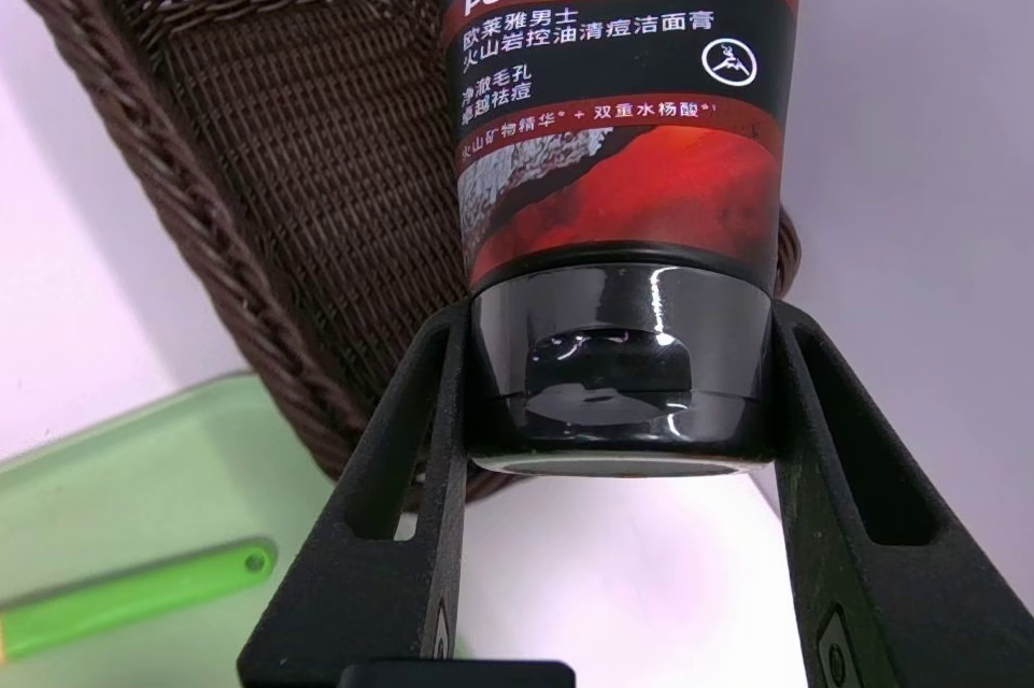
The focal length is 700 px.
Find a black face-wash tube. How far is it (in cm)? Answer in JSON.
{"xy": [619, 61], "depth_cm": 10.5}
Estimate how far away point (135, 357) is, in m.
0.266
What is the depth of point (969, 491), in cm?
26.0
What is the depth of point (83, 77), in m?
0.200
